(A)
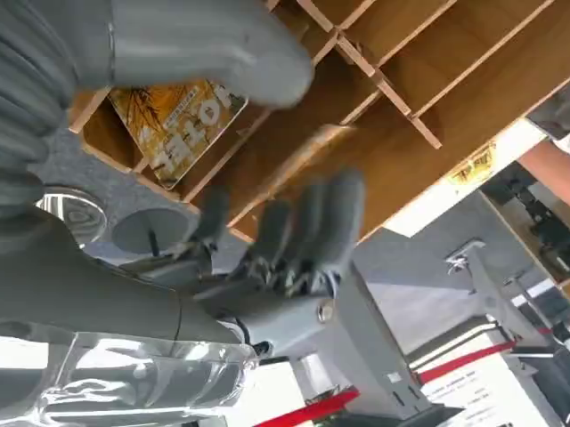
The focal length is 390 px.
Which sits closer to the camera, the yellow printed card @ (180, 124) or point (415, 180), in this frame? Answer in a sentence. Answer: The nearer one is the yellow printed card @ (180, 124).
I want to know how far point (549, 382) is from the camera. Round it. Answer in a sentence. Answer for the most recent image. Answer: It's 483 cm away.
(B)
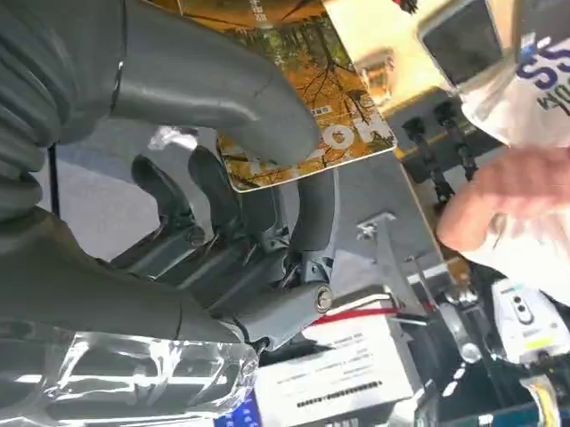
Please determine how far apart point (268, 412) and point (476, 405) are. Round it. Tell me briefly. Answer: ~299 cm
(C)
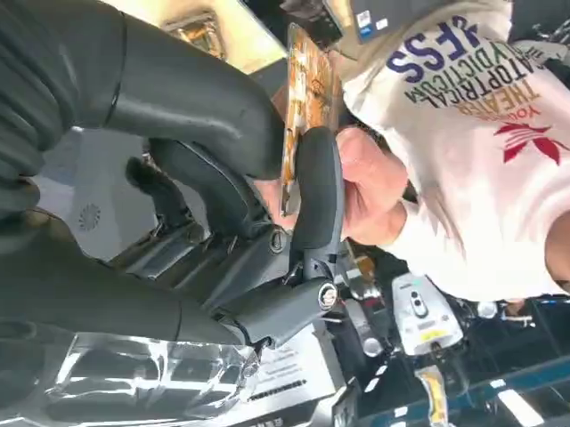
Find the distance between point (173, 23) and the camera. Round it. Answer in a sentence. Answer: I'd say 43 cm.
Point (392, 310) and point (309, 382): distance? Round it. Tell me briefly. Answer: Estimated: 427 cm.
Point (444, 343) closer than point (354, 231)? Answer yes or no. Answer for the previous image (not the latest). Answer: no
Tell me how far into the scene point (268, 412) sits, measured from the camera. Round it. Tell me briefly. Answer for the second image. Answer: Estimated at 535 cm.
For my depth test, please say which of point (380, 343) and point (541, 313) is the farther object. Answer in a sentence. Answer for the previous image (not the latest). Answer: The farther one is point (380, 343).
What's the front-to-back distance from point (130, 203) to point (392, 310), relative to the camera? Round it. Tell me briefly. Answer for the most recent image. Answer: Estimated 45 cm.
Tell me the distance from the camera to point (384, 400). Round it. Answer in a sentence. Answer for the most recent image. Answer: It's about 561 cm away.
